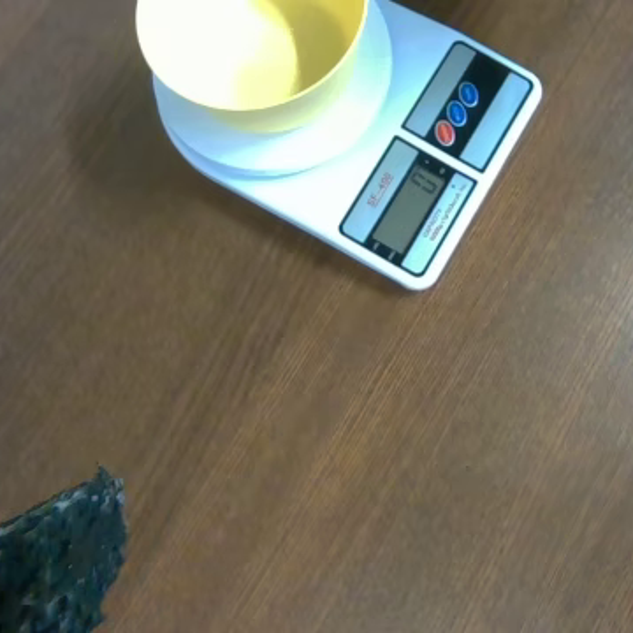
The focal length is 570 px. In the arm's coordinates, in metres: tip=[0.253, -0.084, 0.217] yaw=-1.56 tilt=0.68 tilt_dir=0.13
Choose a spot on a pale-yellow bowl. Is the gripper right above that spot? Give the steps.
Pale-yellow bowl: at (252, 55)
Going straight down, the gripper lands at: (432, 467)
Gap right in the image ~ -0.101 m
Gap up in the image ~ 0.232 m
Image right, in the arm's axes = (cos(yaw), sin(yaw)) = (cos(-1.56), sin(-1.56)) = (0.011, -1.000)
Image up, in the arm's axes = (-sin(yaw), cos(yaw)) = (1.000, 0.011)
Move = gap right * image right + gap up * image up = -0.101 * (0.011, -1.000) + 0.232 * (1.000, 0.011) = (0.231, 0.104) m
New position = tip + move = (0.253, -0.084) + (0.231, 0.104) = (0.484, 0.020) m
Distance to move = sqrt(0.231**2 + 0.104**2) = 0.253 m
Lined up (within 0.02 m)? 0.253 >= 0.02, so no
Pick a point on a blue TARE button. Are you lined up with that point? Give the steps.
Blue TARE button: at (468, 90)
Going straight down, the gripper lands at: (432, 467)
Gap right in the image ~ 0.024 m
Gap up in the image ~ 0.220 m
Image right, in the arm's axes = (cos(yaw), sin(yaw)) = (cos(-1.56), sin(-1.56)) = (0.011, -1.000)
Image up, in the arm's axes = (-sin(yaw), cos(yaw)) = (1.000, 0.011)
Move = gap right * image right + gap up * image up = 0.024 * (0.011, -1.000) + 0.220 * (1.000, 0.011) = (0.220, -0.022) m
New position = tip + move = (0.253, -0.084) + (0.220, -0.022) = (0.473, -0.106) m
Distance to move = sqrt(0.220**2 + (-0.022)**2) = 0.221 m
Lined up (within 0.02 m)? 0.221 >= 0.02, so no
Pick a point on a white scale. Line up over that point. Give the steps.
White scale: at (378, 176)
Going straight down, the gripper lands at: (432, 467)
Gap right in the image ~ -0.028 m
Gap up in the image ~ 0.163 m
Image right, in the arm's axes = (cos(yaw), sin(yaw)) = (cos(-1.56), sin(-1.56)) = (0.011, -1.000)
Image up, in the arm's axes = (-sin(yaw), cos(yaw)) = (1.000, 0.011)
Move = gap right * image right + gap up * image up = -0.028 * (0.011, -1.000) + 0.163 * (1.000, 0.011) = (0.163, 0.030) m
New position = tip + move = (0.253, -0.084) + (0.163, 0.030) = (0.416, -0.054) m
Distance to move = sqrt(0.163**2 + 0.030**2) = 0.166 m
Lined up before moving (within 0.02 m)? 0.166 >= 0.02, so no
